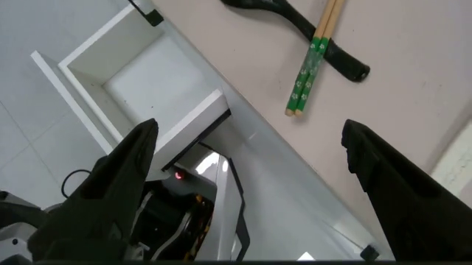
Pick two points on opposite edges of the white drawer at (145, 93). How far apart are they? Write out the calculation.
Real span ≈ 35.1 cm
Edge pixels: (96, 32), (187, 145)
Apparent span = √((187 − 96)² + (145 − 32)²) = 145 px
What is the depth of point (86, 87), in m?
0.569
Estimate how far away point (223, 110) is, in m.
0.626
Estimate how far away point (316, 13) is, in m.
0.236
